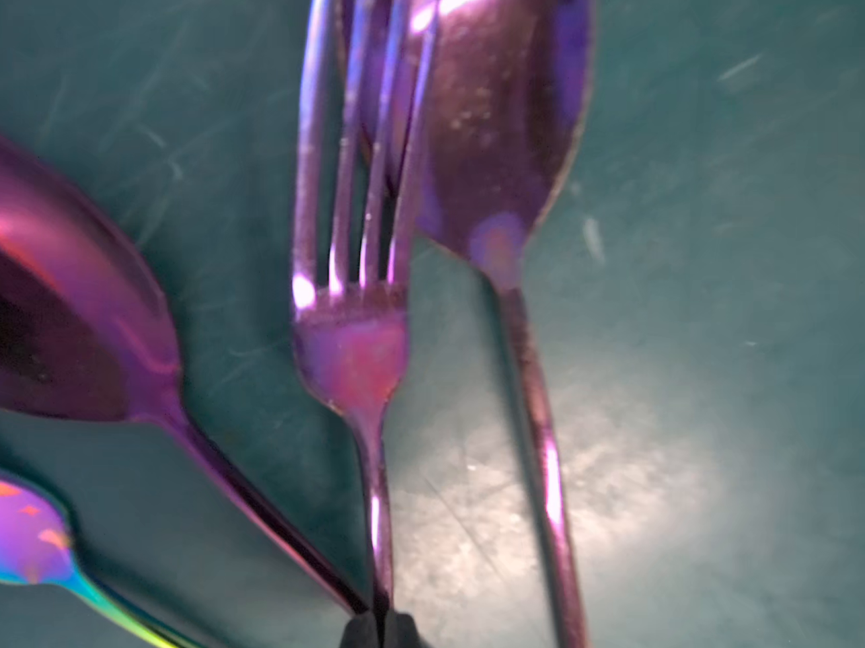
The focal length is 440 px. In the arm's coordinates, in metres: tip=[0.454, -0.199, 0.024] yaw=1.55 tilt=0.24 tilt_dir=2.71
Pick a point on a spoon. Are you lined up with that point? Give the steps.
Spoon: at (506, 111)
Where the gripper would land: (386, 573)
Offset right in the image ~ 0.021 m
Offset up in the image ~ 0.090 m
Image right, in the arm's axes = (cos(yaw), sin(yaw)) = (cos(1.55), sin(1.55)) = (0.021, 1.000)
Image up, in the arm's axes = (-sin(yaw), cos(yaw)) = (-1.000, 0.021)
Move = offset right * image right + offset up * image up = 0.021 * (0.021, 1.000) + 0.090 * (-1.000, 0.021) = (-0.090, 0.023) m
New position = tip + move = (0.454, -0.199) + (-0.090, 0.023) = (0.364, -0.176) m
Distance to move = sqrt((-0.090)**2 + 0.023**2) = 0.093 m
Lined up (within 0.02 m)? 0.093 >= 0.02, so no
